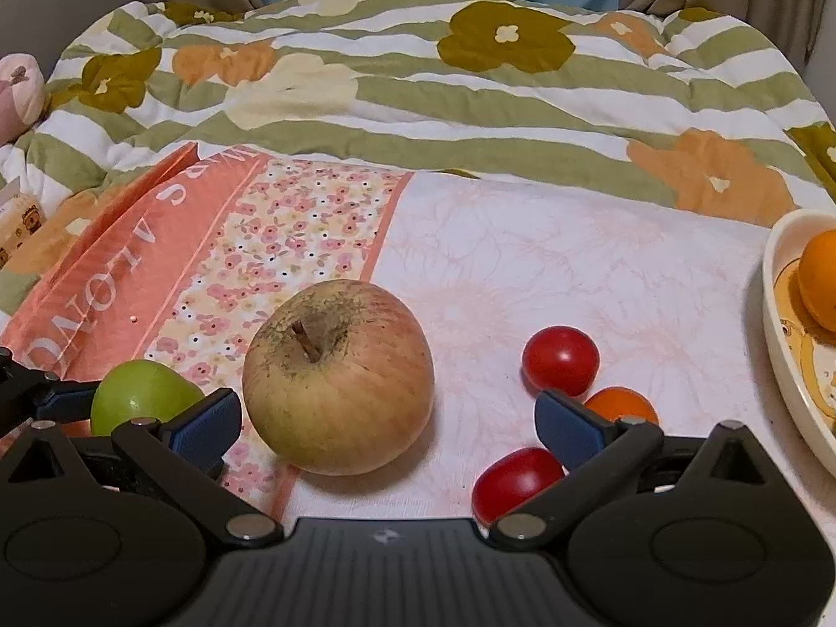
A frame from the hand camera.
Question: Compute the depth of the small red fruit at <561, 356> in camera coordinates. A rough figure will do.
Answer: ~18cm

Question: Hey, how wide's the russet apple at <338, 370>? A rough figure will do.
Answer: ~7cm

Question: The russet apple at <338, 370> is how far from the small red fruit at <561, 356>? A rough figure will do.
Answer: ~9cm

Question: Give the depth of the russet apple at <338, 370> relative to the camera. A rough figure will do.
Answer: ~14cm

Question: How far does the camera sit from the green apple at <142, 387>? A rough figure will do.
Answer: ~16cm

